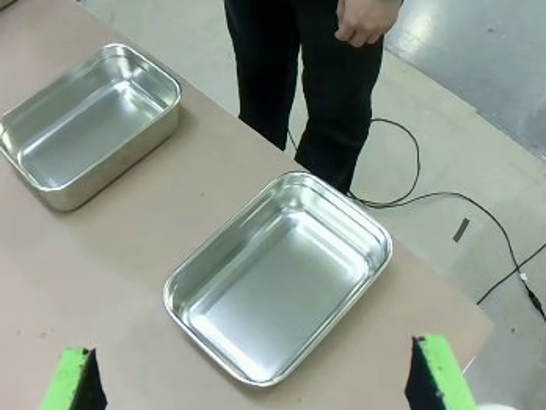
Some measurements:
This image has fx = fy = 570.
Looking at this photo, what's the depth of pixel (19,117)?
558 millimetres
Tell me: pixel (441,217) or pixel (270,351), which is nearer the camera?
pixel (270,351)
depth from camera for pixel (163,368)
474 millimetres
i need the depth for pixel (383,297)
522 millimetres
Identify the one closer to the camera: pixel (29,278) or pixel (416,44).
pixel (29,278)
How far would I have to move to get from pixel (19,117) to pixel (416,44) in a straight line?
1721 millimetres
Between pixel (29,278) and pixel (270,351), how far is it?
240 millimetres
